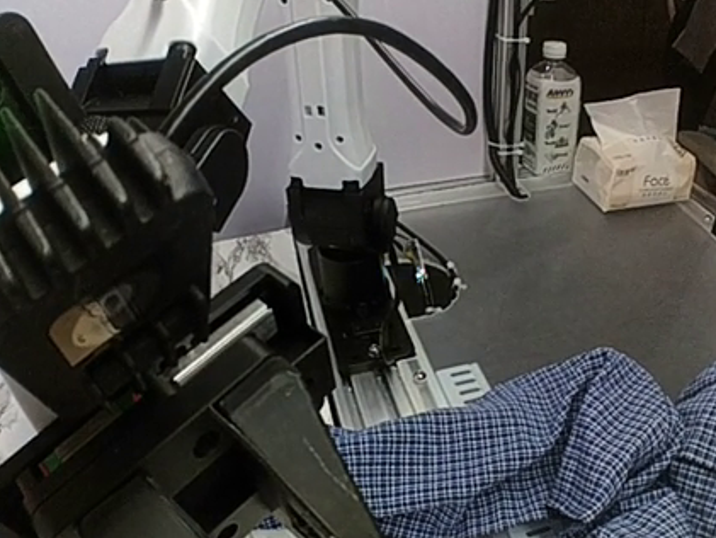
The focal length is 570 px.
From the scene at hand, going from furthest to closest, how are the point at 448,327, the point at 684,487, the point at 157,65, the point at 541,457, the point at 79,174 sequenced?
the point at 448,327 > the point at 541,457 > the point at 684,487 > the point at 157,65 > the point at 79,174

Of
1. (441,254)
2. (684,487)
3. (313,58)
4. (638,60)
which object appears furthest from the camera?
(638,60)

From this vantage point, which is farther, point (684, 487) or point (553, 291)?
point (553, 291)

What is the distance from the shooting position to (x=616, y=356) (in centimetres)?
37.4

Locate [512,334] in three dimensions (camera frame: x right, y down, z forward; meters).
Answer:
(0.143, 0.060, 0.516)

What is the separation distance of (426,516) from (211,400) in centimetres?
26.9

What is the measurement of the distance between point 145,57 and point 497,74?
54.6 centimetres

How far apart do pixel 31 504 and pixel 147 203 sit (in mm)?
85

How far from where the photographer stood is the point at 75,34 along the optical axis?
0.565 metres

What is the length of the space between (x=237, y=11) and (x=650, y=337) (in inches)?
17.92

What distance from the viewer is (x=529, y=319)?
1.739ft

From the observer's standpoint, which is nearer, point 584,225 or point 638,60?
point 584,225

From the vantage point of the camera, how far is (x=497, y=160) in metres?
0.742

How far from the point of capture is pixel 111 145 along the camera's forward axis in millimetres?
65

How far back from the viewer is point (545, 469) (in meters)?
0.367

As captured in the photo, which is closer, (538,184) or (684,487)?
(684,487)

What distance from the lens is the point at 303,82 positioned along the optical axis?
0.414 m

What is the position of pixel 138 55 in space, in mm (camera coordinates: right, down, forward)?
(-97, -93, 229)

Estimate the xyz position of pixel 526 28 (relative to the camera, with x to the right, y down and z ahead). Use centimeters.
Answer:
(20.4, -29.7, 64.5)

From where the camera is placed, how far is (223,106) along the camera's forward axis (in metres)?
0.225

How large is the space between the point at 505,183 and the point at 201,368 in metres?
0.661

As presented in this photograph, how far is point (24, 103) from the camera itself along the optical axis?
143mm

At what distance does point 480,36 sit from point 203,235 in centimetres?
67.0
